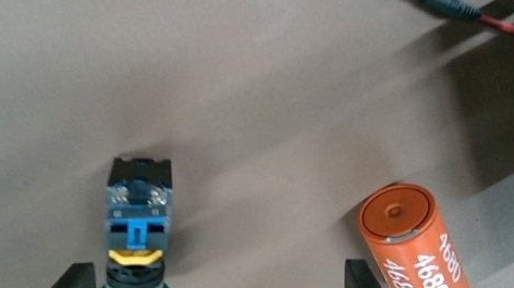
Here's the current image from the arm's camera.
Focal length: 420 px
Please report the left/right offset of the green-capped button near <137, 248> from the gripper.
42 mm left
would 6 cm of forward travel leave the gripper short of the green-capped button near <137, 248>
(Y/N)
N
